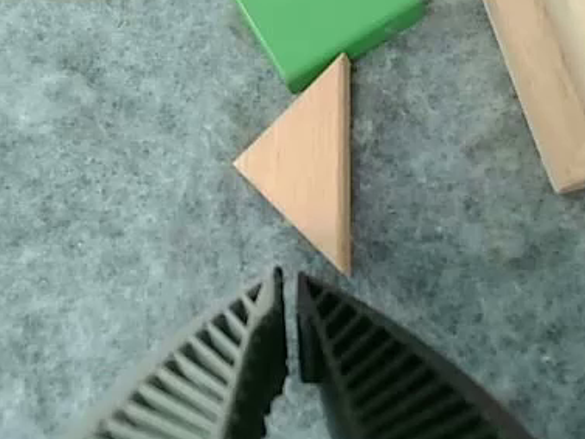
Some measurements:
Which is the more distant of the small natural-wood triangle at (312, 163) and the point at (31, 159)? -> point at (31, 159)
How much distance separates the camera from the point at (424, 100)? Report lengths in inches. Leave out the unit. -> 6.1
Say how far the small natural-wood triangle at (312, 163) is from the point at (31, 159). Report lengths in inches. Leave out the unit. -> 2.7
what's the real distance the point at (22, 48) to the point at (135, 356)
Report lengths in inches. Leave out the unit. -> 3.2
